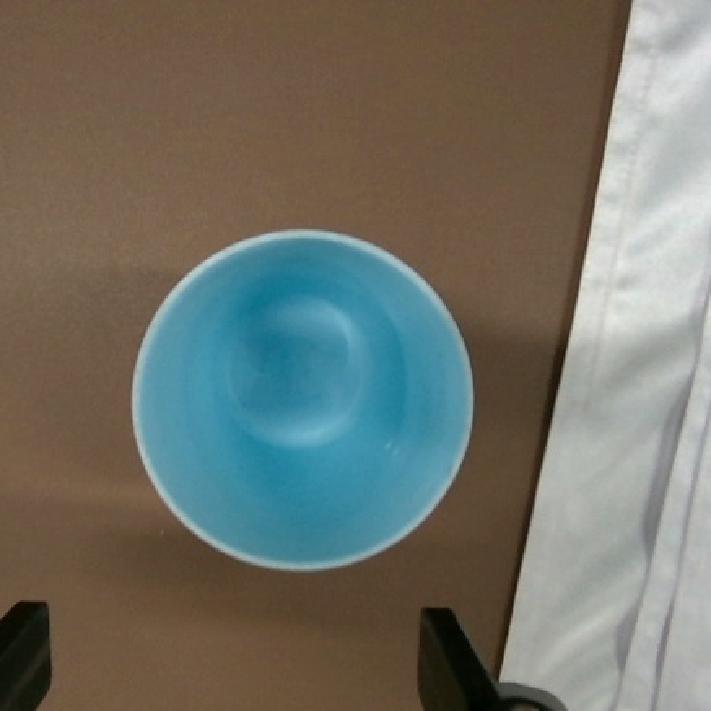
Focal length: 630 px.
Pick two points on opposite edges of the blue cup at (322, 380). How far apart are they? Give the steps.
Real size ~ 7.7 cm
Endpoints: (182, 521), (423, 280)
Size in the image = sqrt((423 - 182)**2 + (521 - 280)**2) = 341 px
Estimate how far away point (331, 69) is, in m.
0.21
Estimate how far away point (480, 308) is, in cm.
21.9
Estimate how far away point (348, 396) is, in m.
0.22
